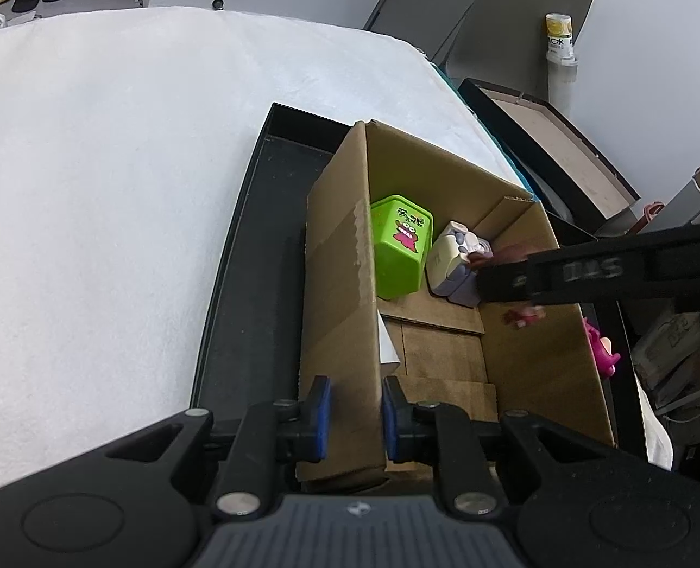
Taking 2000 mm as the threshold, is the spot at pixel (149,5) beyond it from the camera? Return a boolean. False
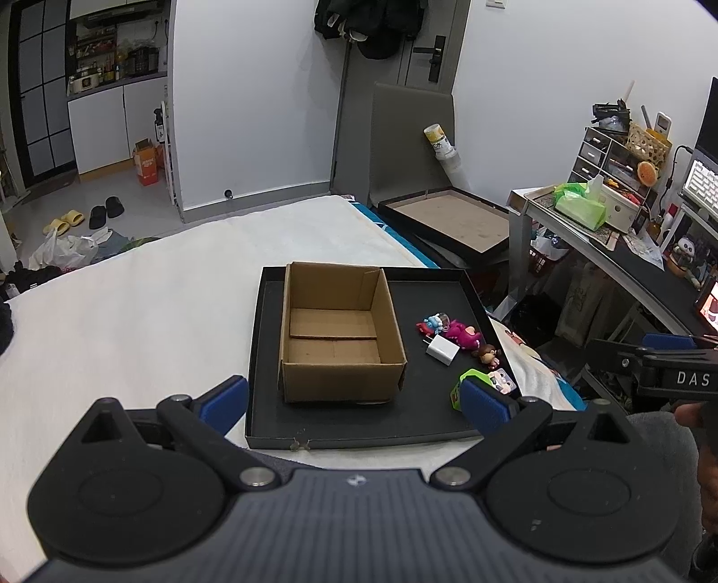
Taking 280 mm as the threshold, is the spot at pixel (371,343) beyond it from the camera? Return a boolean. True
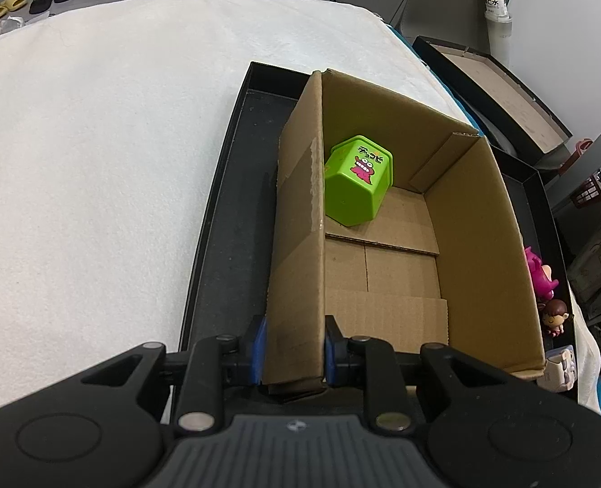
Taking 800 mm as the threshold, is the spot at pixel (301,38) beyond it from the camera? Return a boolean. False
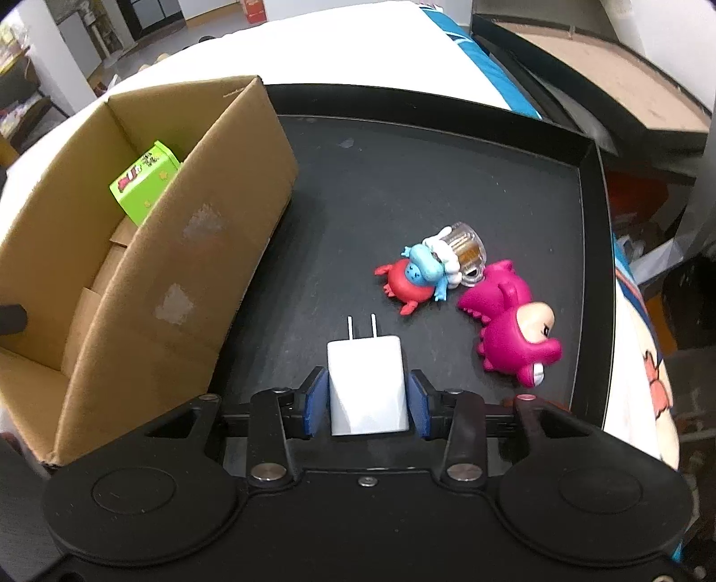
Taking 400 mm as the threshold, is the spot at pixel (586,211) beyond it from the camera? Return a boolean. False
